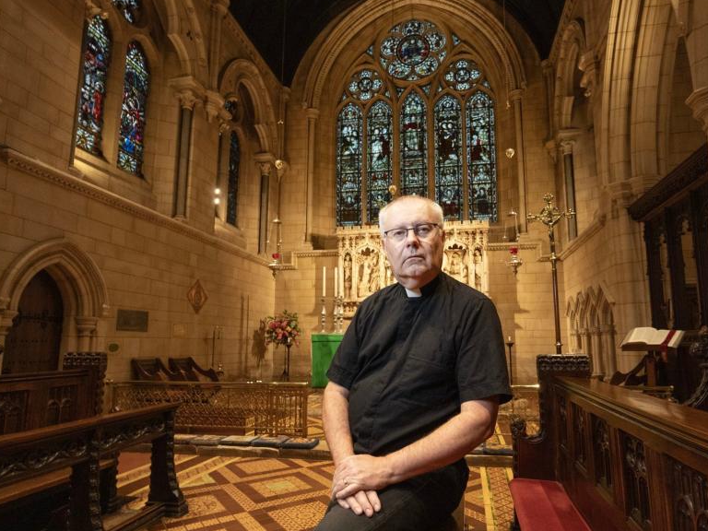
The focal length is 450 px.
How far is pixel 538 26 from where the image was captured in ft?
39.7

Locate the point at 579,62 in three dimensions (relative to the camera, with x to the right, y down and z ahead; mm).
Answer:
(4586, -4089, 8895)

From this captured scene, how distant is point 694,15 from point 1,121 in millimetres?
7999

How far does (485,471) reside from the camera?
4322mm

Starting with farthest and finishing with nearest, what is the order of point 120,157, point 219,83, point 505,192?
point 505,192
point 219,83
point 120,157

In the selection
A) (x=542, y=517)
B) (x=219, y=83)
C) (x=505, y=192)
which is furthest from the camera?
(x=505, y=192)

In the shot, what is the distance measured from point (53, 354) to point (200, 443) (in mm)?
2927

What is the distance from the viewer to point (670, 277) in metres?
6.08

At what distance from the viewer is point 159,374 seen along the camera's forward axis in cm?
745

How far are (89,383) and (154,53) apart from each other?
762cm

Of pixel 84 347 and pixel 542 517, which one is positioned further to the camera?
pixel 84 347

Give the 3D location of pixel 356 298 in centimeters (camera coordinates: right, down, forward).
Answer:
(11, 85, 1135)

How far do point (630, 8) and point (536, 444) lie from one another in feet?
23.0

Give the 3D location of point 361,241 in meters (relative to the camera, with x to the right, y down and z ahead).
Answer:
(0.26, -0.59, 11.71)

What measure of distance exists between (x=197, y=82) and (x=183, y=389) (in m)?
6.50

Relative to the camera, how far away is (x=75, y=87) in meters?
6.91

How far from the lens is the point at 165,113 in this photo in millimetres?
9455

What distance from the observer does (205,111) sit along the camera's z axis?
10076 mm

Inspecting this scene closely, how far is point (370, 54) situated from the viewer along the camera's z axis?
14658 mm

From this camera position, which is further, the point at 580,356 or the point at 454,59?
the point at 454,59

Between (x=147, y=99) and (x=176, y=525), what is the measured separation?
8575 mm

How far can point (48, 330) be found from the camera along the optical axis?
6.61 metres

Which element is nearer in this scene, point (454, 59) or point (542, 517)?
point (542, 517)
